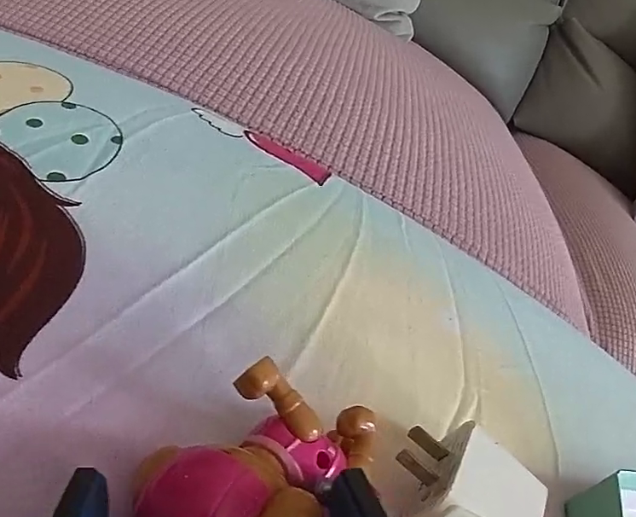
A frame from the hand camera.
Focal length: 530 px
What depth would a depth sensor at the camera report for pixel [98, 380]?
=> Pixel [98, 380] sits about 134 millimetres away.
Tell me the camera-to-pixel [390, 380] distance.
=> 193 millimetres.
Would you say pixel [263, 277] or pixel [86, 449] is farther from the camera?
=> Pixel [263, 277], by depth.
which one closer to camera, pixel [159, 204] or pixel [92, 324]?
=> Pixel [92, 324] is nearer the lens.
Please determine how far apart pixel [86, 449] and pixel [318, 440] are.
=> About 61 millimetres.
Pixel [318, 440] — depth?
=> Estimated at 132 millimetres.
